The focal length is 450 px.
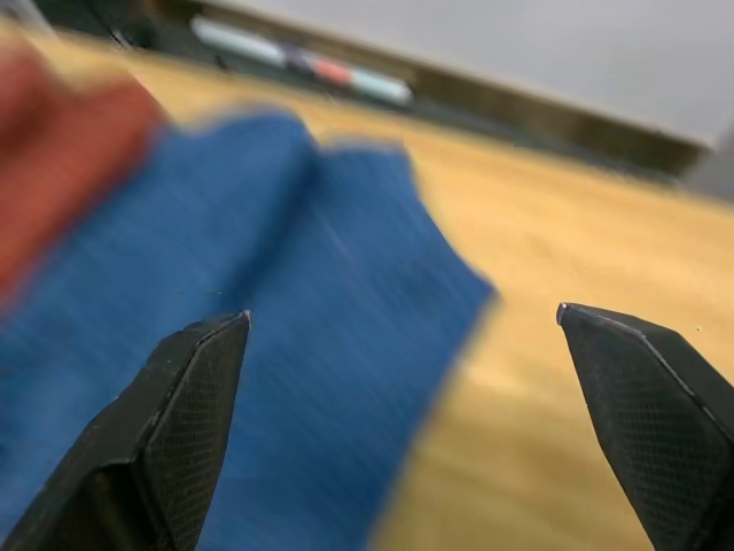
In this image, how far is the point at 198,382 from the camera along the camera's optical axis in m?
0.074

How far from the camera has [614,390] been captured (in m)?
0.083

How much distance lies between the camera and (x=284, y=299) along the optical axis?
16.8 centimetres

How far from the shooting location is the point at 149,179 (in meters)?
0.184

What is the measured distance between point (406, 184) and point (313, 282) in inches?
2.23

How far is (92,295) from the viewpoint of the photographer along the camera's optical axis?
0.164m

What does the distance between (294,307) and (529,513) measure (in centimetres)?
10.3

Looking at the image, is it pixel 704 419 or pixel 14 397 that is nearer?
pixel 704 419

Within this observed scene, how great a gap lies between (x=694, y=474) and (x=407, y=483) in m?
0.096

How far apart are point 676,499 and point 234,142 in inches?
6.91

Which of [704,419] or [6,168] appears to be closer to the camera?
[704,419]

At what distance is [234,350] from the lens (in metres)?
0.094

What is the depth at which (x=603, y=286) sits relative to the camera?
176 mm

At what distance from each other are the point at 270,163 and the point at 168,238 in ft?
0.162

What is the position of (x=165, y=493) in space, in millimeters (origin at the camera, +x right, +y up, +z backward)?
(-28, -31, -62)

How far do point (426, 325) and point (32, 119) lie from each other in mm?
191

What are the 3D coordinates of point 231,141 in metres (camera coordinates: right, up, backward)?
(-0.056, 0.053, -0.182)

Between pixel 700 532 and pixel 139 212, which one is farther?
pixel 139 212

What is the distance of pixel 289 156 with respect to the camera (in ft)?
0.566

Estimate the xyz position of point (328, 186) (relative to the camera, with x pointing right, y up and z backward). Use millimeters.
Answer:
(-16, 35, -185)

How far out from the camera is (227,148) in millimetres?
181
